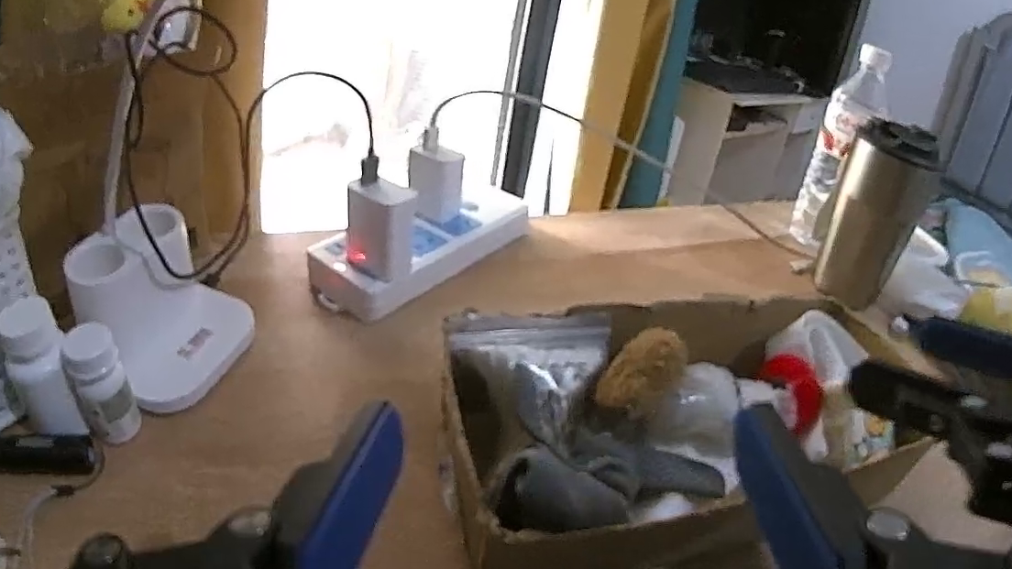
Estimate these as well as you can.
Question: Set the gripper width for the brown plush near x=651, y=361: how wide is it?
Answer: 30 millimeters

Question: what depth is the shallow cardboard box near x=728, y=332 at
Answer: 330 millimeters

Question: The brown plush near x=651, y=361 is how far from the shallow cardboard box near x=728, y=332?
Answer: 94 millimeters

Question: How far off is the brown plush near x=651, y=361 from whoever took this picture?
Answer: 257 millimeters

